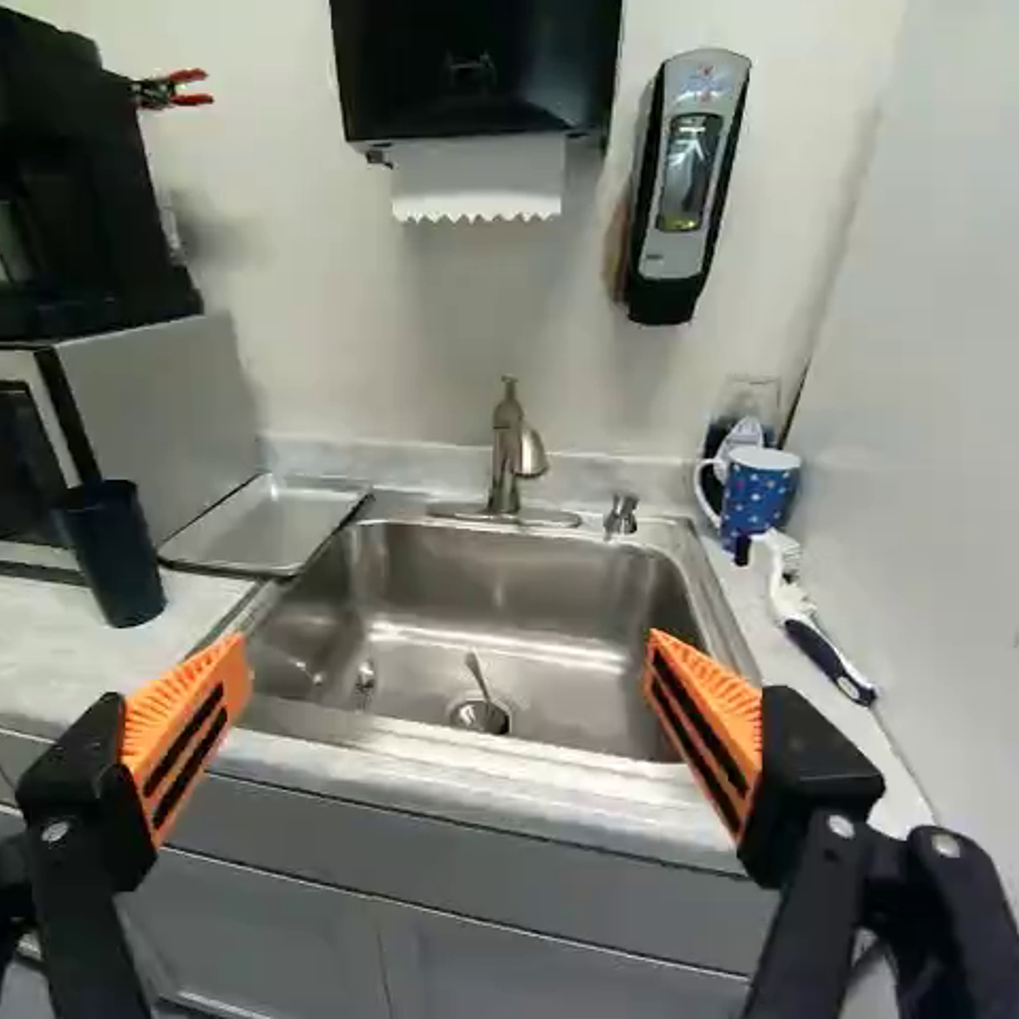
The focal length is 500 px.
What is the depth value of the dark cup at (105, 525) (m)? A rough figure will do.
0.55 meters
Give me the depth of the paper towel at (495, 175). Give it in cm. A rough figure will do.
57 centimeters
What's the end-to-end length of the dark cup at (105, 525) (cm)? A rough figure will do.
18 centimeters
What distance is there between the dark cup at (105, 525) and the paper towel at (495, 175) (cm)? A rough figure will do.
59 centimeters
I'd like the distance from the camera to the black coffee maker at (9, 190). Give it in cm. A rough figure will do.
60 centimeters
